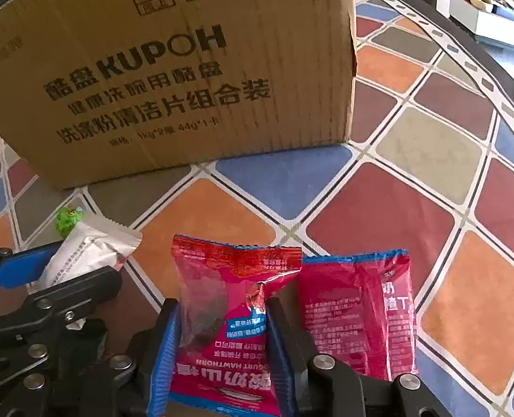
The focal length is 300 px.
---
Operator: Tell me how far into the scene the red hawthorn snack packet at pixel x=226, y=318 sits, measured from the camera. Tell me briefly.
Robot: Somewhere near 105mm.
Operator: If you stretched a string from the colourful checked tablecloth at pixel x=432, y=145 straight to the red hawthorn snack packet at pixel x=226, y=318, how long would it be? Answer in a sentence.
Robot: I get 173mm.
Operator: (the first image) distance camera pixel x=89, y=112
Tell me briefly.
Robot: About 144mm from the camera.
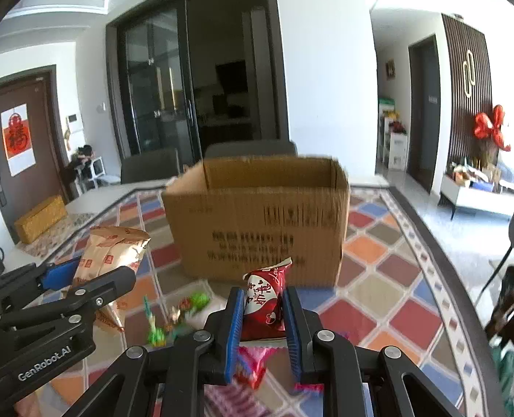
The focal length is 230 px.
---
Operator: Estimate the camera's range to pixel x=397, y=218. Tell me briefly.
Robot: Approximately 442mm.
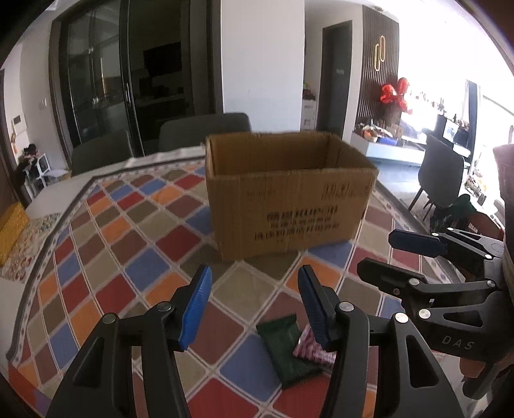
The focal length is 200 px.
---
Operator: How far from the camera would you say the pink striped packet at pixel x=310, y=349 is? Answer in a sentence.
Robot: I'd say 184mm.
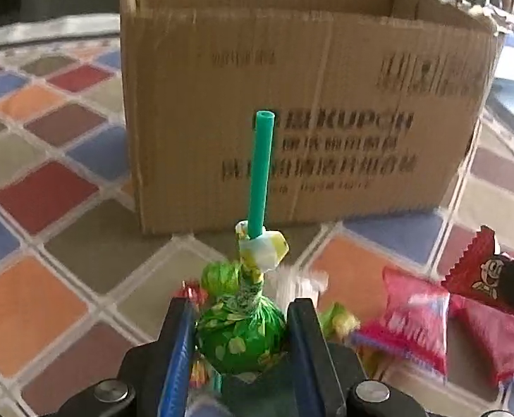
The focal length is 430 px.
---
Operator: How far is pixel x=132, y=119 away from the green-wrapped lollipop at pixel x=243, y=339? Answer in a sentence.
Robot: My estimate is 148mm.
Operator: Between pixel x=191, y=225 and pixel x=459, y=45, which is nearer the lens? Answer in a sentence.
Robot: Pixel x=459, y=45 is closer to the camera.
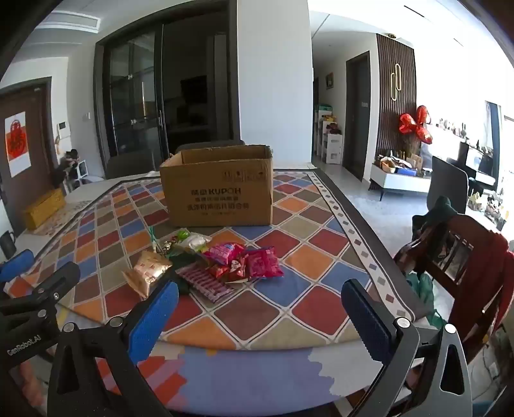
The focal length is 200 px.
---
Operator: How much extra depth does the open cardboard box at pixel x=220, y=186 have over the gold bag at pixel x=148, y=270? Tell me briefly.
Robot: Looks like 106mm.
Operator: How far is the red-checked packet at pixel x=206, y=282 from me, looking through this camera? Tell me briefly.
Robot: Close to 280mm.
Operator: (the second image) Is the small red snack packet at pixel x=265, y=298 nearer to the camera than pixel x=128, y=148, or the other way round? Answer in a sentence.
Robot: The closer one is the small red snack packet at pixel x=265, y=298.
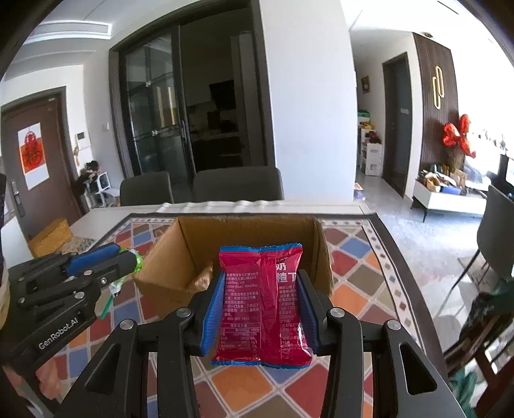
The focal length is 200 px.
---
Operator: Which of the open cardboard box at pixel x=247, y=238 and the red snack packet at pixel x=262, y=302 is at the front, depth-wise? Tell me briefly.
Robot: Going with the red snack packet.
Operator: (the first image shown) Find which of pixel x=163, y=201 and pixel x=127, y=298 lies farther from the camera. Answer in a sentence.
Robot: It's pixel x=163, y=201.
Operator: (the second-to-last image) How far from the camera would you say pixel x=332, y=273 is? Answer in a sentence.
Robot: I'd estimate 304mm.
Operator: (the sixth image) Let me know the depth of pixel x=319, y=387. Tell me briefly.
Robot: 189mm, roughly.
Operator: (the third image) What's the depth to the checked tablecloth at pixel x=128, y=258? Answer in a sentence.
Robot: It's about 301mm away.
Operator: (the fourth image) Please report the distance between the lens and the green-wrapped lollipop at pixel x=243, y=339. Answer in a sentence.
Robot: I'd estimate 108mm.
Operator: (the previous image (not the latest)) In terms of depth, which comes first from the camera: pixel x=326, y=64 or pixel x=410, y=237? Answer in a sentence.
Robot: Pixel x=410, y=237 sits closer.
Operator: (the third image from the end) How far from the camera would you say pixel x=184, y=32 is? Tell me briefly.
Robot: 190mm from the camera.
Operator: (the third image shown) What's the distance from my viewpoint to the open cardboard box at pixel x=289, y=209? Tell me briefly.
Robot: Approximately 245mm.
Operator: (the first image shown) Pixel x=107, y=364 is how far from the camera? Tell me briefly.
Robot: Maybe 68mm.
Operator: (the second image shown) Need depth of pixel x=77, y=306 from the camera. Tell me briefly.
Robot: Approximately 70mm.
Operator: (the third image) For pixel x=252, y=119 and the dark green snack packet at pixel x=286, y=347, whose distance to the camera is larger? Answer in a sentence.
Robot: Pixel x=252, y=119 is the farther one.
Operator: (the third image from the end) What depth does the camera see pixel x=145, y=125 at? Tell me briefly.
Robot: 220mm.
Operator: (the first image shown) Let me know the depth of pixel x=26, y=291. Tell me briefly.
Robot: Estimated at 160mm.
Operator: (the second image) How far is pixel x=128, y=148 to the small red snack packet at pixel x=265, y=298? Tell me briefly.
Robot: Roughly 2233mm in a straight line.
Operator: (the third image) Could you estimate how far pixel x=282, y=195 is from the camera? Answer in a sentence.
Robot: The camera is 227mm from pixel x=282, y=195.
